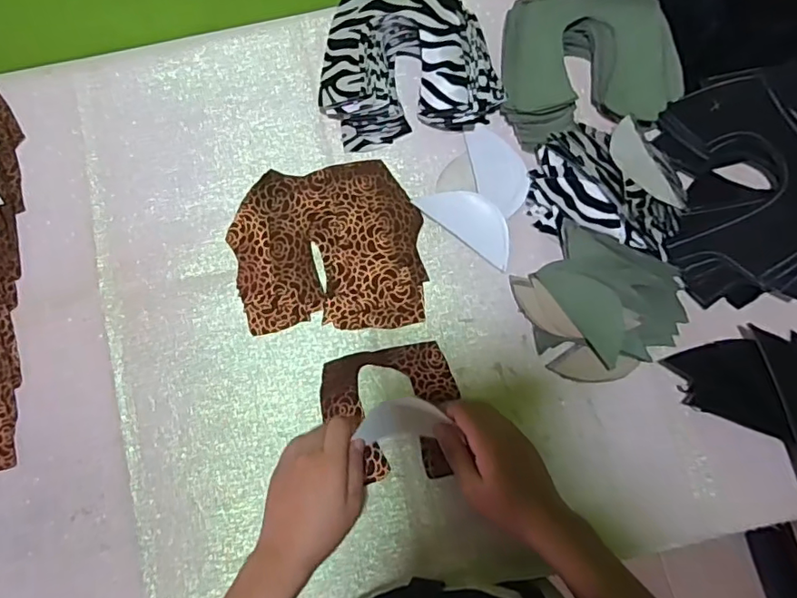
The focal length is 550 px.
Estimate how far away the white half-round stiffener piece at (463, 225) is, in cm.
55.5
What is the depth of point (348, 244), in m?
0.534
